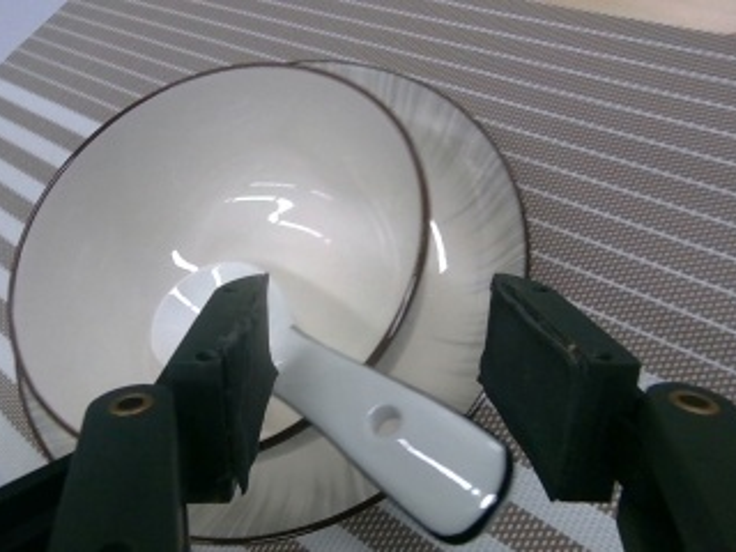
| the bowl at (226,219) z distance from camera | 18 cm |
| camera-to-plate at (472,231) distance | 18 cm |
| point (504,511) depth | 15 cm |
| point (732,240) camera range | 18 cm |
